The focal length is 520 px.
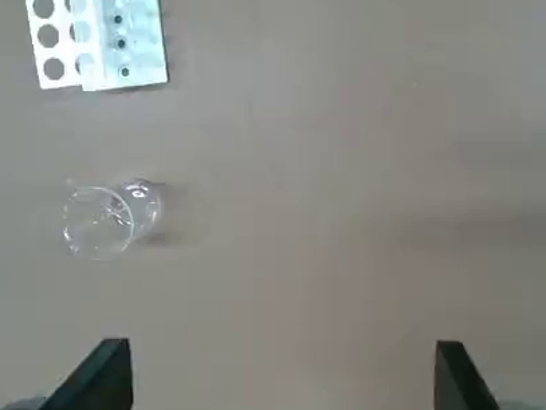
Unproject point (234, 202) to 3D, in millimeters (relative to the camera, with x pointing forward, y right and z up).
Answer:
(630, -45, 3)

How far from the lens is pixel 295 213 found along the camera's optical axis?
62.2 centimetres

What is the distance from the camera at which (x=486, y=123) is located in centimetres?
57.2

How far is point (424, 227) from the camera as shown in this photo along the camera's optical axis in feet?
1.975

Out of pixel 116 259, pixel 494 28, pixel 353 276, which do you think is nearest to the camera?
pixel 494 28

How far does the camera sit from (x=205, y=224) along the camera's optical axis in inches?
25.20

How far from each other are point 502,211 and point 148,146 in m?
0.425

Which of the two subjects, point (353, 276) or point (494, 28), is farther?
point (353, 276)

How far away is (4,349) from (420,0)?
67.5 cm

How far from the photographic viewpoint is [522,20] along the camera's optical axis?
0.546 metres

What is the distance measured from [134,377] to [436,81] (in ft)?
1.716

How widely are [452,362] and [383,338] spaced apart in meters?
0.531

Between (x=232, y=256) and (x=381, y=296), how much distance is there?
0.611 ft

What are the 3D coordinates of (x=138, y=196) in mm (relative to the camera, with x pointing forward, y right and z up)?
(634, -158, 11)

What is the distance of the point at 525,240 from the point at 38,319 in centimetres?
61.1

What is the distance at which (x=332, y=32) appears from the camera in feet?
1.900

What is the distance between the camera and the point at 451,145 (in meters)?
0.582

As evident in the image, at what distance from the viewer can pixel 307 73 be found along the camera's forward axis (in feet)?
1.939

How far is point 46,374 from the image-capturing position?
70.7cm

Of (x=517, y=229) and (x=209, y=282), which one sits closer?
(x=517, y=229)

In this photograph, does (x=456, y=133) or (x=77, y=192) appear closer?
(x=456, y=133)

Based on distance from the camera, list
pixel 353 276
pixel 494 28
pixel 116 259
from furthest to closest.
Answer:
pixel 116 259 → pixel 353 276 → pixel 494 28

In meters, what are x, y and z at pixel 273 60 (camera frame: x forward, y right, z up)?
(0.595, 0.001, 0.166)
